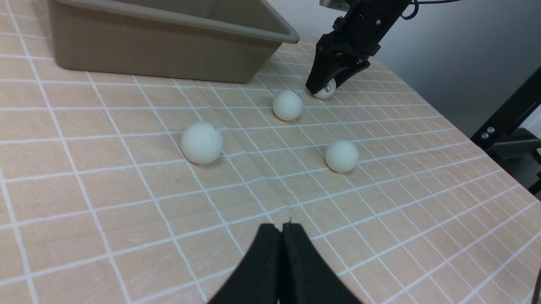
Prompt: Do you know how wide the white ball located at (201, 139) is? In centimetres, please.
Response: 3.8 centimetres.

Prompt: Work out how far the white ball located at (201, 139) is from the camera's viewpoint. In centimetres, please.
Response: 33.8 centimetres.

